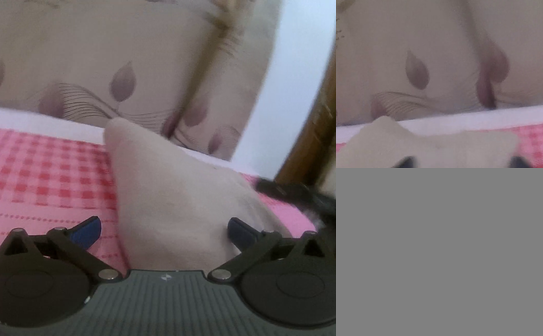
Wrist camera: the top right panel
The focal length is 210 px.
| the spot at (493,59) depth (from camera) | 14.3 inches |
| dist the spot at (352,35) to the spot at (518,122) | 16.3 inches |
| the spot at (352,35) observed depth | 18.4 inches |
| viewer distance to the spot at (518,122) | 13.0 inches |
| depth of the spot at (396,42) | 17.5 inches |
